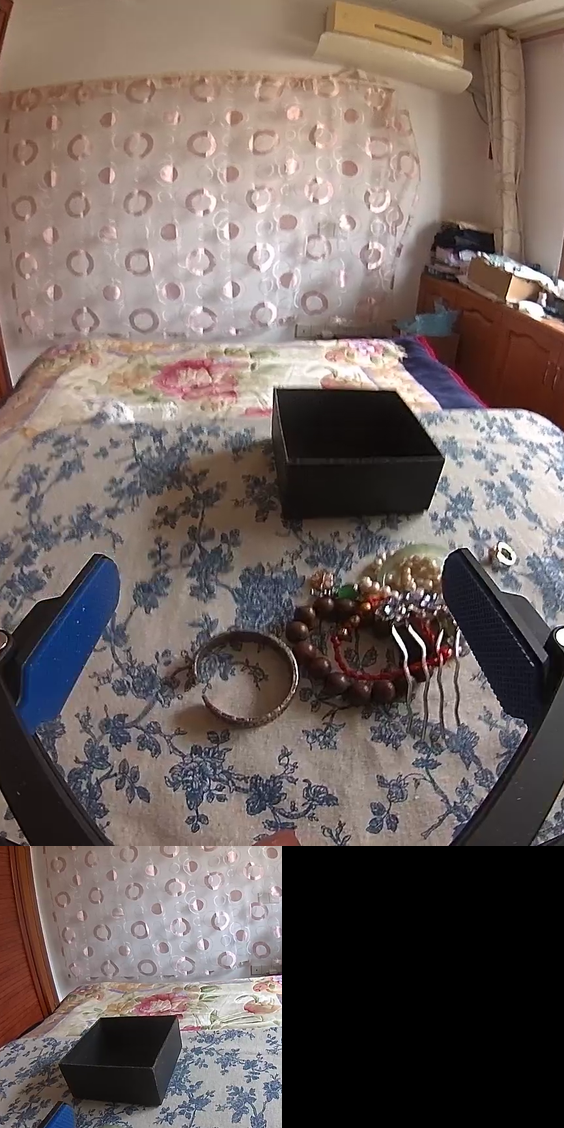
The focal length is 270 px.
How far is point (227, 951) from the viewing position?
2094 mm

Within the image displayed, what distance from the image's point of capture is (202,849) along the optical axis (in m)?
1.877

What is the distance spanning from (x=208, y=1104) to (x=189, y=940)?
1950mm

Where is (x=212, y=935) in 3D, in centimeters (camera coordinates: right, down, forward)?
(54.9, -42.0, 208.5)

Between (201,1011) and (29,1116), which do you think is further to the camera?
(201,1011)

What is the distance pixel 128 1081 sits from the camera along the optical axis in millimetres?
292

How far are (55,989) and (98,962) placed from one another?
0.507 meters

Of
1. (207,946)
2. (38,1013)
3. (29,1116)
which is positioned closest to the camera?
(29,1116)

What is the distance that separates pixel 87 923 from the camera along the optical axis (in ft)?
7.467

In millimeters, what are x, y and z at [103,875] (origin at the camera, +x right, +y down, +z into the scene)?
(-333, -923, 2114)

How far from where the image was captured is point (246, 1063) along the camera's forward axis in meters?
0.336

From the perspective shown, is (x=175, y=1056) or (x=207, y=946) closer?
(x=175, y=1056)

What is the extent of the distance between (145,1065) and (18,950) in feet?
3.904

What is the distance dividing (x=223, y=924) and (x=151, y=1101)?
6.410 feet

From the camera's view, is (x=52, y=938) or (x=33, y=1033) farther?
(x=52, y=938)

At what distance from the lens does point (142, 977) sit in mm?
2327

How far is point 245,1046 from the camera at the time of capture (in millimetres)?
372

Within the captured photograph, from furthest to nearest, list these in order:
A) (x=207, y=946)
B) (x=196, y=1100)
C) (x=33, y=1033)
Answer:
(x=207, y=946) > (x=33, y=1033) > (x=196, y=1100)

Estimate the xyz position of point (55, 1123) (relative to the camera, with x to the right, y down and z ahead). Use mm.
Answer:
(-35, 50, 92)

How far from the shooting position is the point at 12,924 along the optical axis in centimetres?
128.2

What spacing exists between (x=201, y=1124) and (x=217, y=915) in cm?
197.7

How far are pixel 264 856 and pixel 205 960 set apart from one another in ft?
3.210

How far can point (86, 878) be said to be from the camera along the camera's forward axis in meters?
2.152
